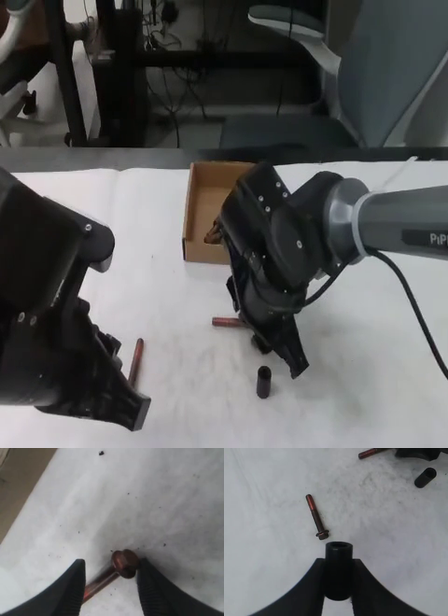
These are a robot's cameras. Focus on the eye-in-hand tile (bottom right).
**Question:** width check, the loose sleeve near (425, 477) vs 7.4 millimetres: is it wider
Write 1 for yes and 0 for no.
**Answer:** 1

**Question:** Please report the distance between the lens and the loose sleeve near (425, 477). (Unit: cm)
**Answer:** 25.3 centimetres

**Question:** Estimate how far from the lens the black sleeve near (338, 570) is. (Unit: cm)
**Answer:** 10.3 centimetres

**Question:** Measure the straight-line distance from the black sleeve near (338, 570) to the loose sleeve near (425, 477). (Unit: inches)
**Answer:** 8.6 inches

